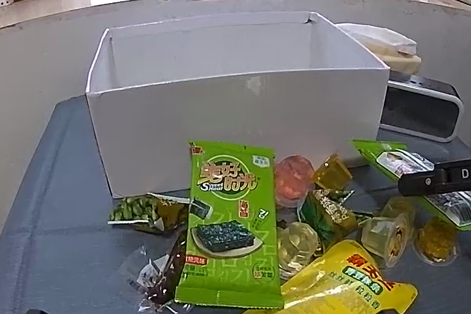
Compared to the green seaweed packet, which way vertically is the white open box at (240, 110) in the image, down or up?
Answer: up
Estimate the width of the green seaweed packet: is it below 10 centimetres? Yes or no?
Answer: yes
